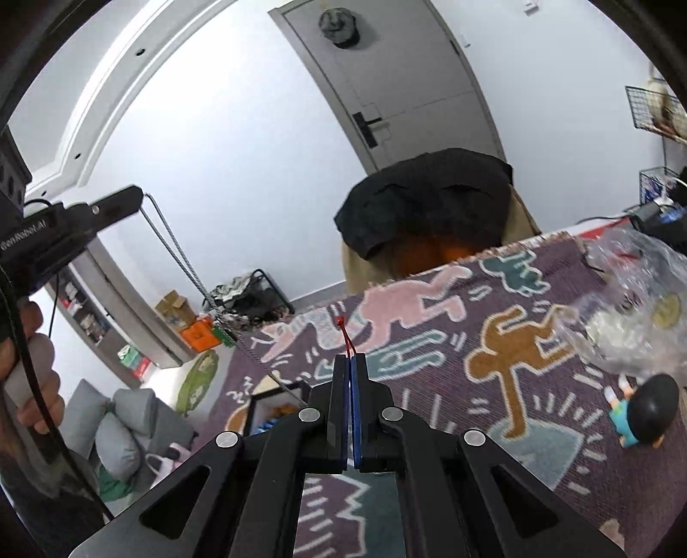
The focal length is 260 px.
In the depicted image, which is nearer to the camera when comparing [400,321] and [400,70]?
[400,321]

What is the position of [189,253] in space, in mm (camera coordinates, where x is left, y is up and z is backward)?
(1341, 361, -1939)

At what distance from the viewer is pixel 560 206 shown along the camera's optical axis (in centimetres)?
89.7

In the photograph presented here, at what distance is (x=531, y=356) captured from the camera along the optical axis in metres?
0.270

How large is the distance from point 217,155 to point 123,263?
1713 millimetres

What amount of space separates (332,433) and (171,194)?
2228 mm

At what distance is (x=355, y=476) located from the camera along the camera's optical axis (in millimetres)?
266

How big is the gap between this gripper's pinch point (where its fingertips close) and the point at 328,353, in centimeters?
34.8

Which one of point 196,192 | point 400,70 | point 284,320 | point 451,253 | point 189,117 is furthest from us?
point 196,192

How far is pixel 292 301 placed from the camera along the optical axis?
7.137ft

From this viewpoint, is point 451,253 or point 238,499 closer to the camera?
point 238,499

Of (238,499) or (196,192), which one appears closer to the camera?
(238,499)

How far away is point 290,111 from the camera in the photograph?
4.214ft

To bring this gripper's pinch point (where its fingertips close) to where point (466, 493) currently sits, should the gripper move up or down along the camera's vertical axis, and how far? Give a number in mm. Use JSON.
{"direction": "down", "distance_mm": 16}

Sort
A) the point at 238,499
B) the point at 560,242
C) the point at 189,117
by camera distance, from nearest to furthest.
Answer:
the point at 238,499 < the point at 560,242 < the point at 189,117

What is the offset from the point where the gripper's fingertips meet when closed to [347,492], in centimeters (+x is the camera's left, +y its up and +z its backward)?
(0.1, -19.8, -12.3)

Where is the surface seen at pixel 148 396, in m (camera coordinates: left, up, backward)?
(1.203, -0.613, -1.178)

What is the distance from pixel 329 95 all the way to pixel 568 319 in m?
1.572

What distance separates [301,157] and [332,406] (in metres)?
1.669

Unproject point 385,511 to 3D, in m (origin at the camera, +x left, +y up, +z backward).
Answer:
(-0.041, -0.236, -0.215)

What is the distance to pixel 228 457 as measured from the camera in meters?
0.058

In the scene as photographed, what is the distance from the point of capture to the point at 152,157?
1417 millimetres

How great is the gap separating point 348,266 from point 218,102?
1.535 m

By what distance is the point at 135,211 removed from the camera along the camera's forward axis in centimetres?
13.7

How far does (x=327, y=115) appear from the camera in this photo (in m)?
1.294

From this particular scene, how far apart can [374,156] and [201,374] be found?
2337 millimetres

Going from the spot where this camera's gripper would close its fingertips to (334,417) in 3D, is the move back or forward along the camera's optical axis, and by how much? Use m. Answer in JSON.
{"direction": "back", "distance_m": 0.048}
